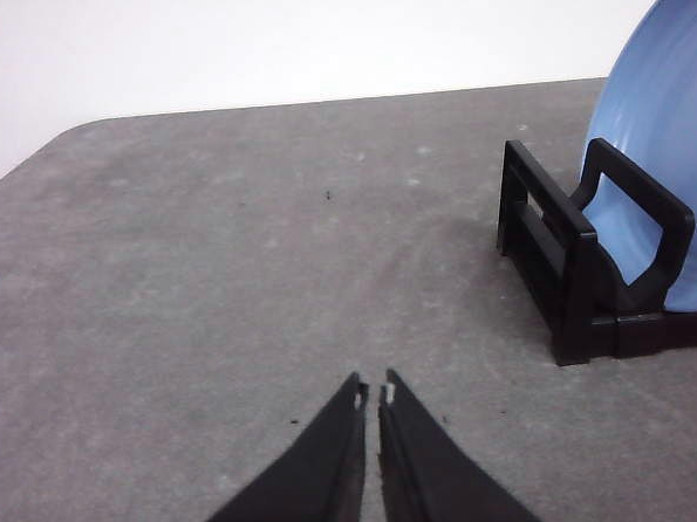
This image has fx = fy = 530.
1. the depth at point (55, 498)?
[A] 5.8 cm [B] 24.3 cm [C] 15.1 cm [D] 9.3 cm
B
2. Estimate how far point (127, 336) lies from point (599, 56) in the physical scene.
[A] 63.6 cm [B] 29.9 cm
A
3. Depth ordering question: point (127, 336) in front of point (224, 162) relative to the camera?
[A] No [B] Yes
B
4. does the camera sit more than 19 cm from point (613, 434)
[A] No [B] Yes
B
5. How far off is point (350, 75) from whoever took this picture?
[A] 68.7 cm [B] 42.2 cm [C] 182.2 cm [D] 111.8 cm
A
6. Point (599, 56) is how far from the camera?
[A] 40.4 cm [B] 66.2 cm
B
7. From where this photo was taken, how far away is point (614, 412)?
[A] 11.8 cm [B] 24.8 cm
B
